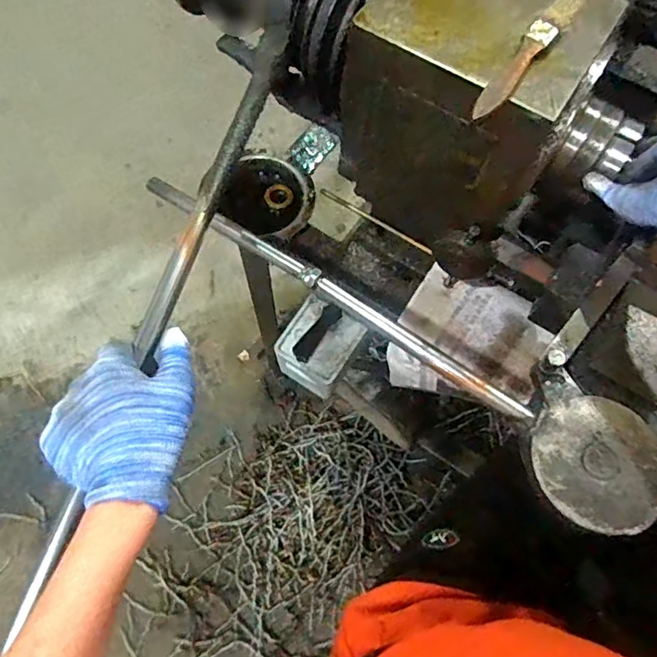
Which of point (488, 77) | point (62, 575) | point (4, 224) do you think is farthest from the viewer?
point (4, 224)

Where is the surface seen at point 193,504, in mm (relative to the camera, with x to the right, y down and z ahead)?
(-306, 400, 1215)

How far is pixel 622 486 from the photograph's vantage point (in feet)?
1.28

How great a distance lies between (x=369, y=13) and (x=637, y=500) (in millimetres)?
416

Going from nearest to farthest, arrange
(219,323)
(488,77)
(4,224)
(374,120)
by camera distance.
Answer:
1. (488,77)
2. (374,120)
3. (219,323)
4. (4,224)

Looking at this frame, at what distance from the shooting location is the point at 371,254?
25.28 inches

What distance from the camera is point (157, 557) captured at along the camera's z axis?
3.836 ft

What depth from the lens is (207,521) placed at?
1201mm

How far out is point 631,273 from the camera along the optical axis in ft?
1.47

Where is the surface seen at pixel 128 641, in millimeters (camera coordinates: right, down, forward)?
(-410, 639, 1114)

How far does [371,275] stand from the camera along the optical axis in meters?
0.64

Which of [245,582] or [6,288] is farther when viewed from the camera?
[6,288]

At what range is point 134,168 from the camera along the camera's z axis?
154.3 cm

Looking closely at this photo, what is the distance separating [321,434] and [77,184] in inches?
42.90

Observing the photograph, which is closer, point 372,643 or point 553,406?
point 553,406

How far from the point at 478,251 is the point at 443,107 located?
0.507ft

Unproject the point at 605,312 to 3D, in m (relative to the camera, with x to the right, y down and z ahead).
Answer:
(0.245, -0.015, 0.452)

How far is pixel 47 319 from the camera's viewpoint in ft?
4.47

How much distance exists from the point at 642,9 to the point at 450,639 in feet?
2.28

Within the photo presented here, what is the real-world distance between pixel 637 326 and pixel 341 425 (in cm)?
88.6

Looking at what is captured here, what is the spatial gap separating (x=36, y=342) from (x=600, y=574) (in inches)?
51.47

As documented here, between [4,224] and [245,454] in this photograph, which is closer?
[245,454]

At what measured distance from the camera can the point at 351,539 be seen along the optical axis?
1.16m
